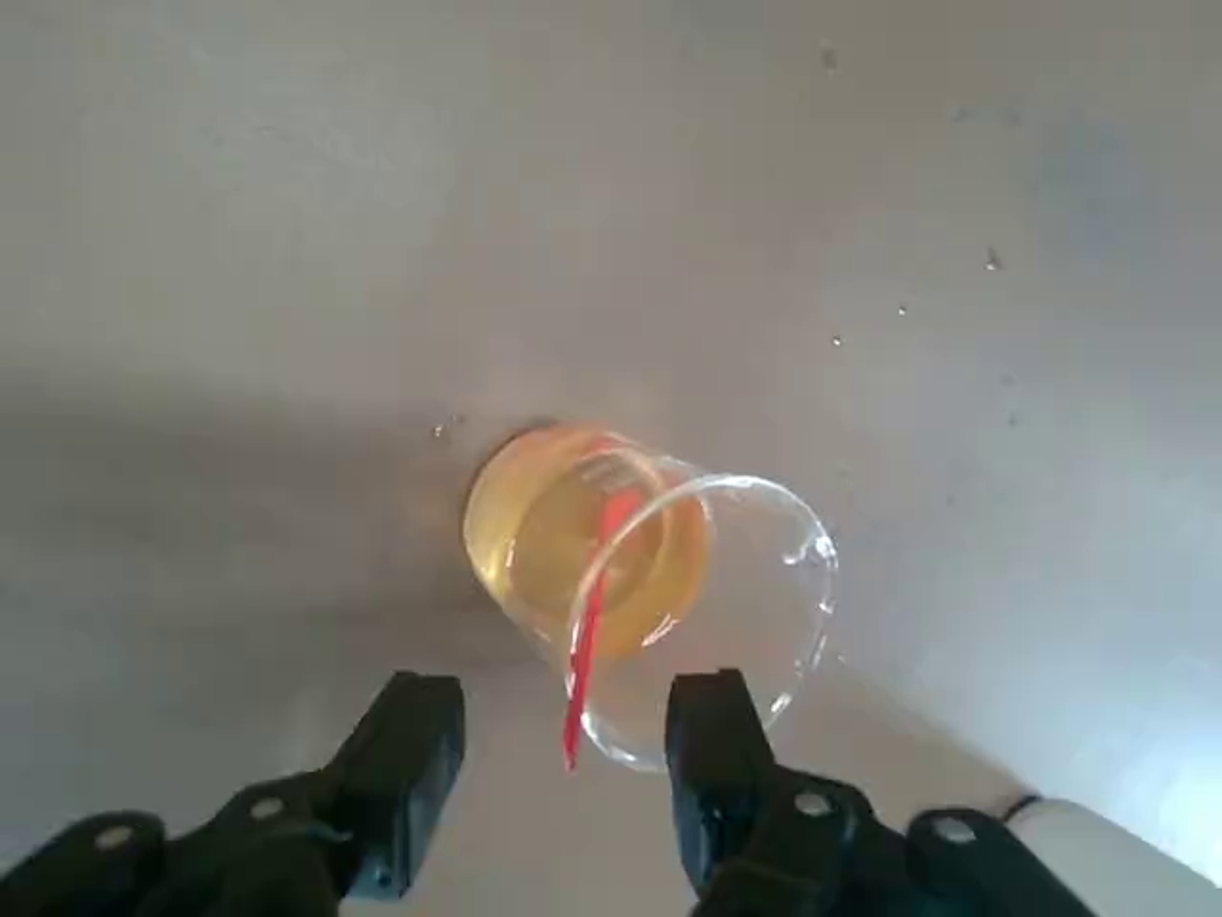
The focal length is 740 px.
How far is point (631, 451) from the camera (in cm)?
21.8
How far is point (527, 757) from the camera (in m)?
0.278
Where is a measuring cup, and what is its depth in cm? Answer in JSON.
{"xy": [650, 585], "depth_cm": 25.3}
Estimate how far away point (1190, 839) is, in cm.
56.5
